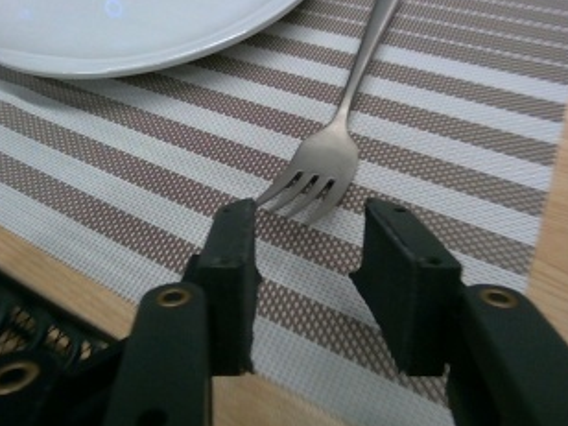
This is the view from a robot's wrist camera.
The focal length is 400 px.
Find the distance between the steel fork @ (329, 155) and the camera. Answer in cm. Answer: 14.7 centimeters
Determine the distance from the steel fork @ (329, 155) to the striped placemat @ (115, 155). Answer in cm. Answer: 8.6 centimeters
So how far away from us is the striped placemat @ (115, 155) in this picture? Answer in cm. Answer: 16.1 centimeters
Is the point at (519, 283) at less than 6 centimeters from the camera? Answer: no
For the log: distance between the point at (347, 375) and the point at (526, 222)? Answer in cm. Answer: 7.6 centimeters
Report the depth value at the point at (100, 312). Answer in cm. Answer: 12.6 centimeters
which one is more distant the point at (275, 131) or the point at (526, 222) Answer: the point at (275, 131)
